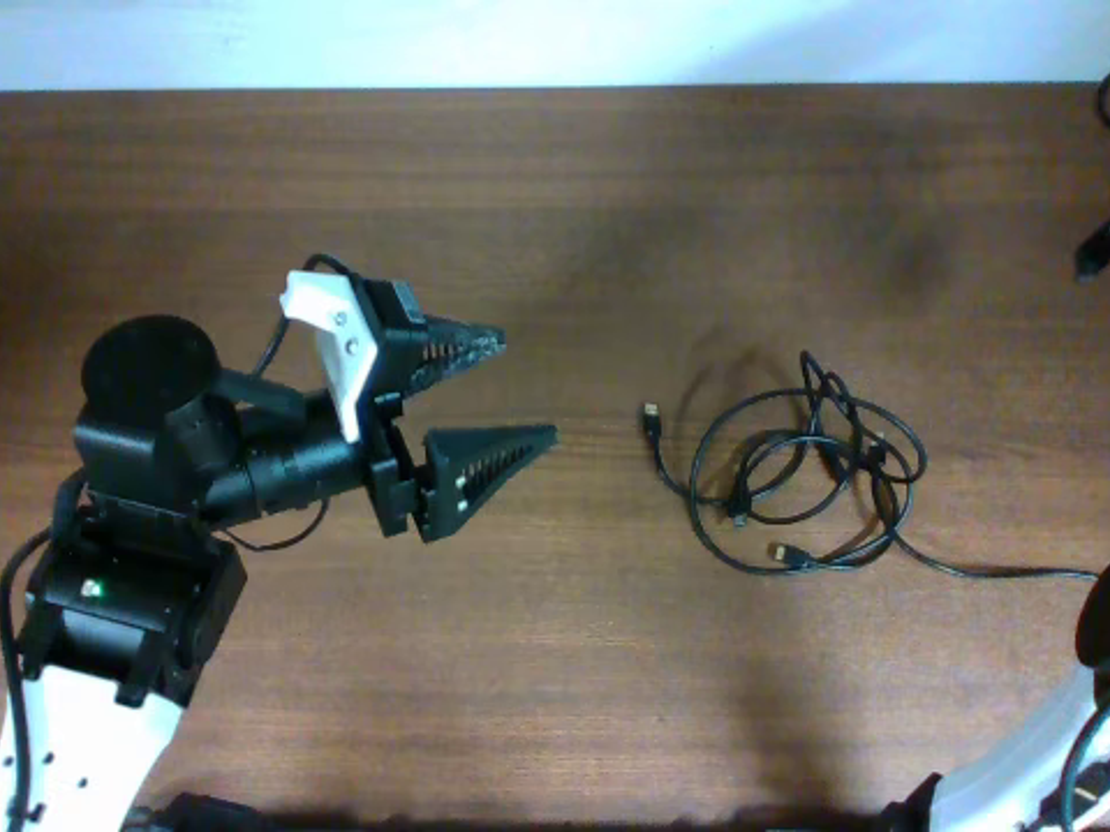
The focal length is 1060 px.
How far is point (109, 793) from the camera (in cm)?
45.1
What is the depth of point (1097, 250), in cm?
70.3
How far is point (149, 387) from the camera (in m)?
0.45
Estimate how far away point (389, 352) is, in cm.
58.1
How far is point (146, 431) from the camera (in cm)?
44.0
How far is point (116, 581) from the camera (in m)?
0.48
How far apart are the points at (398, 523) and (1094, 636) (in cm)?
35.5
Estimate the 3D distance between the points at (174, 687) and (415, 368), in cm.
22.2
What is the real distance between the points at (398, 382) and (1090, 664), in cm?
38.6
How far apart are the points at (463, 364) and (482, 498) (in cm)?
9.1
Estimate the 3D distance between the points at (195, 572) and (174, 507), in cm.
3.3
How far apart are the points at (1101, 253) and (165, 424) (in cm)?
60.8
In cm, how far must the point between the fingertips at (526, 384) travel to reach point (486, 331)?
4.0
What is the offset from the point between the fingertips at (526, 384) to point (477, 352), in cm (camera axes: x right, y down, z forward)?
-2.7, -1.9, 2.3
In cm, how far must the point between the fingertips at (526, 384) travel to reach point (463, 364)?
4.6
